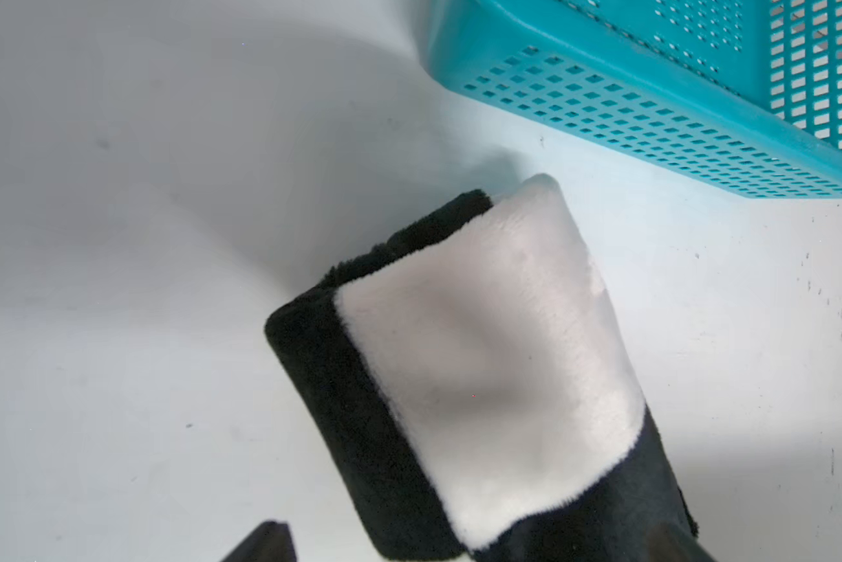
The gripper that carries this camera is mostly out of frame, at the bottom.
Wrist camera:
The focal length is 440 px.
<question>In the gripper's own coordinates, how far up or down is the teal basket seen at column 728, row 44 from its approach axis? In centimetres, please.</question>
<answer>up by 9.8 centimetres</answer>
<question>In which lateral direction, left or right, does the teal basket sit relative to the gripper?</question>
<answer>right</answer>
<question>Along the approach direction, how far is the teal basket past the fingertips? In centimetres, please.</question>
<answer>33.1 centimetres</answer>
